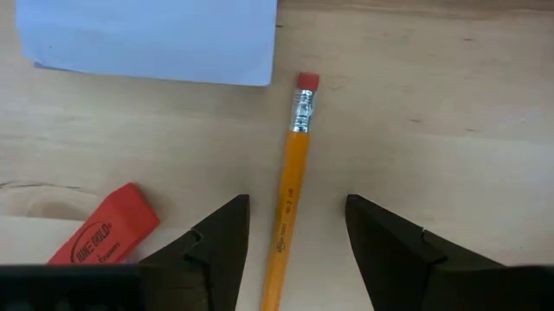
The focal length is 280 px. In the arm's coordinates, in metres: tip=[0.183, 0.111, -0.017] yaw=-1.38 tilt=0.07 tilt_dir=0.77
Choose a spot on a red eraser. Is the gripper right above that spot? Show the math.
Red eraser: pixel (105, 233)
Spot straight below the gripper: (302, 204)
Offset right in the image ≈ -0.076 m
Offset up in the image ≈ -0.011 m
Image right, in the arm's axes = (cos(yaw), sin(yaw)) = (cos(-1.38), sin(-1.38)) = (0.190, -0.982)
Image up, in the arm's axes = (-sin(yaw), cos(yaw)) = (0.982, 0.190)
Move = offset right × image right + offset up × image up = -0.076 × (0.190, -0.982) + (-0.011) × (0.982, 0.190) = (-0.025, 0.073) m
Goal = tip + move = (0.183, 0.111) + (-0.025, 0.073) = (0.158, 0.184) m
Length of the move = √((-0.025)² + 0.073²) = 0.077 m
Lined up (within 0.02 m)? 0.077 ≥ 0.02, so no
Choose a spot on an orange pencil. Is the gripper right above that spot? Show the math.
Orange pencil: pixel (287, 207)
Spot straight below the gripper: (302, 204)
Offset right in the image ≈ -0.006 m
Offset up in the image ≈ -0.001 m
Image right, in the arm's axes = (cos(yaw), sin(yaw)) = (cos(-1.38), sin(-1.38)) = (0.190, -0.982)
Image up, in the arm's axes = (-sin(yaw), cos(yaw)) = (0.982, 0.190)
Move = offset right × image right + offset up × image up = -0.006 × (0.190, -0.982) + (-0.001) × (0.982, 0.190) = (-0.002, 0.006) m
Goal = tip + move = (0.183, 0.111) + (-0.002, 0.006) = (0.181, 0.117) m
Length of the move = √((-0.002)² + 0.006²) = 0.006 m
Lined up (within 0.02 m)? 0.006 < 0.02, so yes
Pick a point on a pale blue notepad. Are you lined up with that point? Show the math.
Pale blue notepad: pixel (152, 39)
Spot straight below the gripper: (302, 204)
Offset right in the image ≈ -0.051 m
Offset up in the image ≈ 0.060 m
Image right, in the arm's axes = (cos(yaw), sin(yaw)) = (cos(-1.38), sin(-1.38)) = (0.190, -0.982)
Image up, in the arm's axes = (-sin(yaw), cos(yaw)) = (0.982, 0.190)
Move = offset right × image right + offset up × image up = -0.051 × (0.190, -0.982) + 0.060 × (0.982, 0.190) = (0.049, 0.061) m
Goal = tip + move = (0.183, 0.111) + (0.049, 0.061) = (0.232, 0.172) m
Length of the move = √(0.049² + 0.061²) = 0.078 m
Lined up (within 0.02 m)? 0.078 ≥ 0.02, so no
